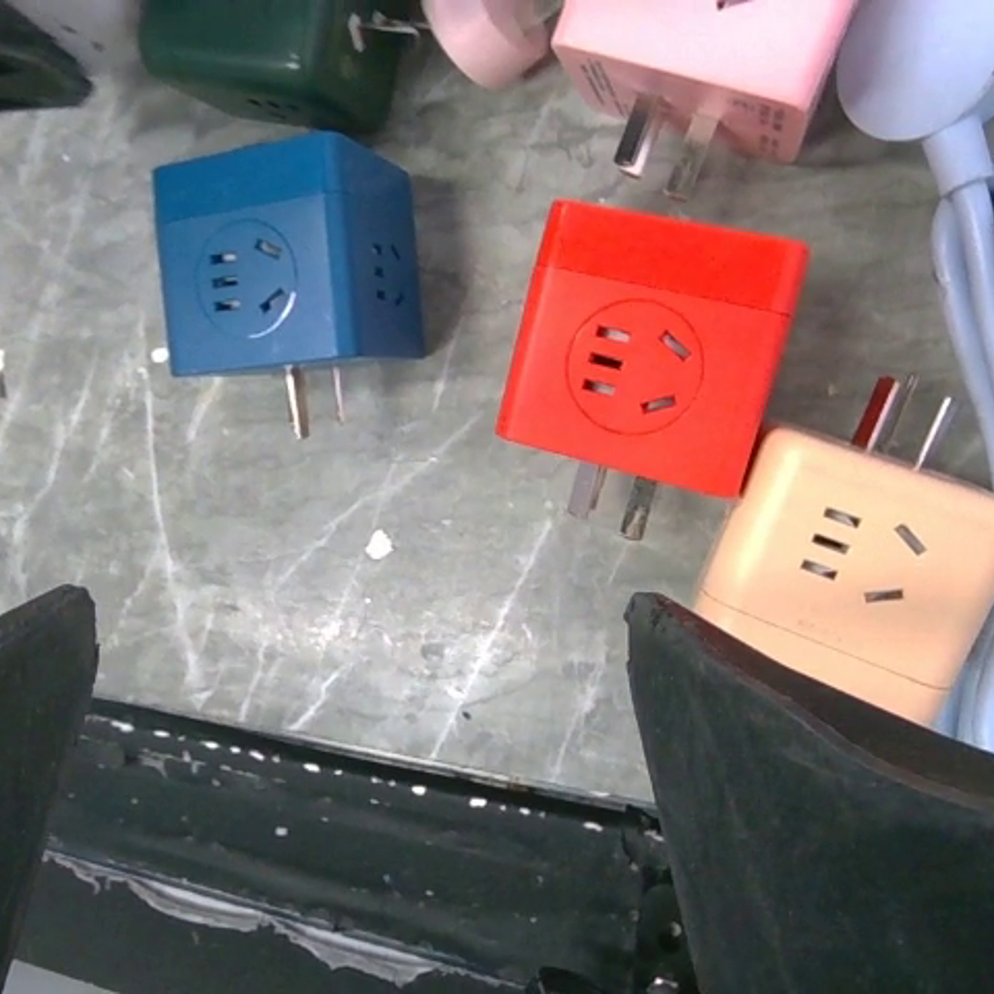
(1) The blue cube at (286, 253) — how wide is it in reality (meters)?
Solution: Around 0.075 m, I'd say.
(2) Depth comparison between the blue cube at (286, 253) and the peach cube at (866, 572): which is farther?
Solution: It would be the blue cube.
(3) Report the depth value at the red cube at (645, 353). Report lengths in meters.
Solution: I'd say 0.206 m.
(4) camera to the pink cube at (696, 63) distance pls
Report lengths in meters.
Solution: 0.194 m.
